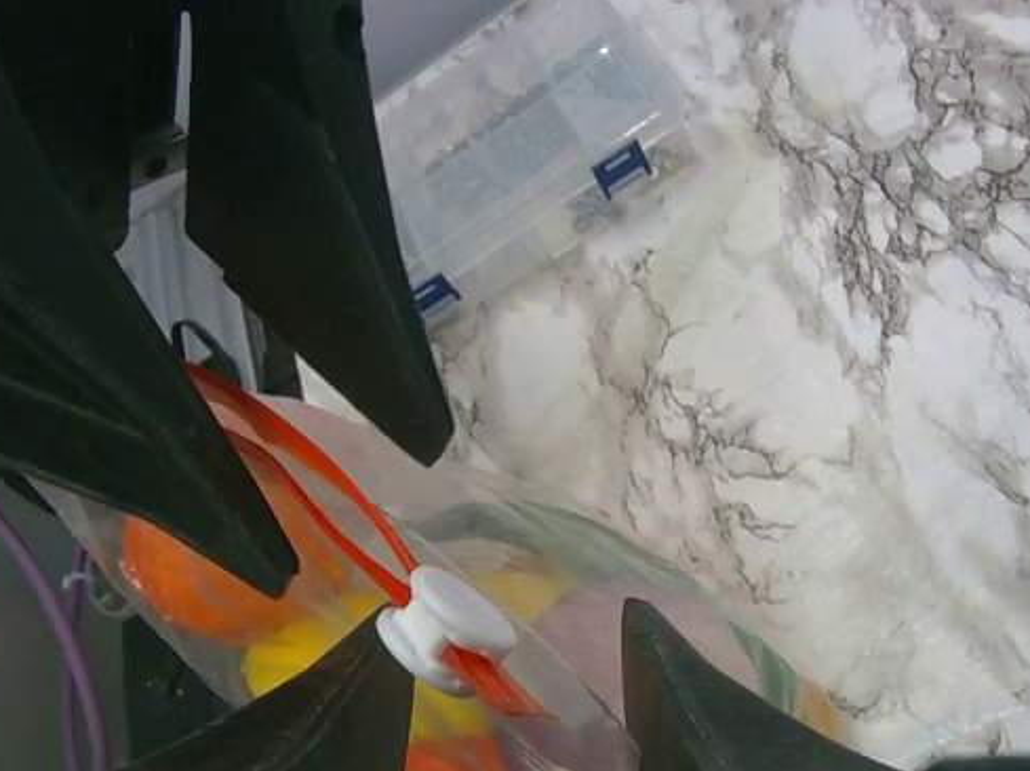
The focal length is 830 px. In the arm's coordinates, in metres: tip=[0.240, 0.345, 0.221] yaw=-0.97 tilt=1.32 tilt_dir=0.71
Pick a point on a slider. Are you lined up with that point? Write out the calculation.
Slider: at (441, 624)
Where the gripper would land if it went straight down: (745, 756)
Gap right in the image ≈ 0.009 m, ignoring height (the point only appears left of the landing spot because of the viewpoint)
Gap up in the image ≈ -0.013 m, ignoring height (the point only appears above the landing spot because of the viewpoint)
Image right, in the arm's axes = (cos(yaw), sin(yaw)) = (cos(-0.97), sin(-0.97)) = (0.565, -0.825)
Image up, in the arm's axes = (-sin(yaw), cos(yaw)) = (0.825, 0.565)
Move = gap right × image right + gap up × image up = 0.009 × (0.565, -0.825) + (-0.013) × (0.825, 0.565) = (-0.006, -0.015) m
Goal = tip + move = (0.240, 0.345) + (-0.006, -0.015) = (0.234, 0.330) m
Distance to move = √((-0.006)² + (-0.015)²) = 0.016 m
Lined up (within 0.02 m)? 0.016 < 0.02, so yes
